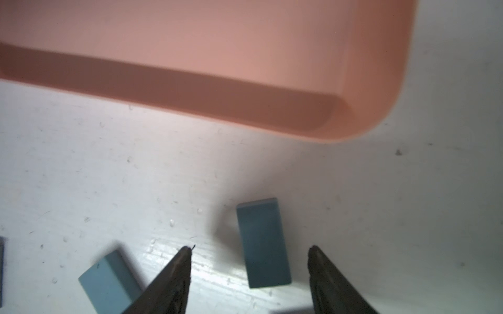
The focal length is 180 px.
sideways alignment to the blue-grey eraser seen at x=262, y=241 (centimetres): right 0.7
